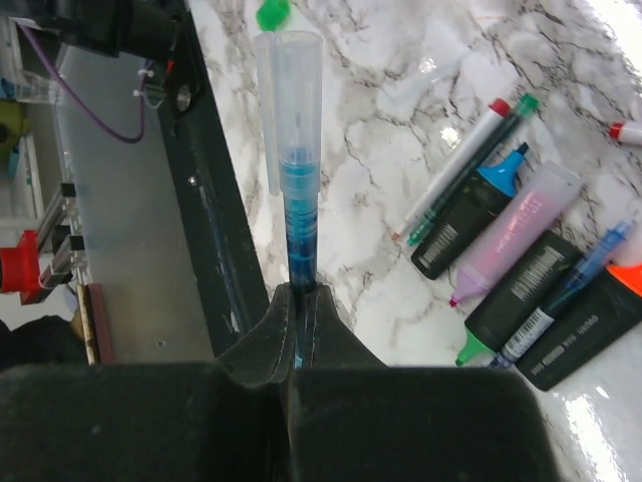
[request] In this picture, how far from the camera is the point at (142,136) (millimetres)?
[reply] 571 millimetres.
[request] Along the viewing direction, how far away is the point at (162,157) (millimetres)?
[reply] 531 millimetres.
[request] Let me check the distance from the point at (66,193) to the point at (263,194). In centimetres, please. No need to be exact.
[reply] 62 centimetres.
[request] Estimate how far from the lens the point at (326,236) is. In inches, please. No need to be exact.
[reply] 13 inches.
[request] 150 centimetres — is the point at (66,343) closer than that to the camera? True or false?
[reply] True.
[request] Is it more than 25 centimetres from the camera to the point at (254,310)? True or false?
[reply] True.
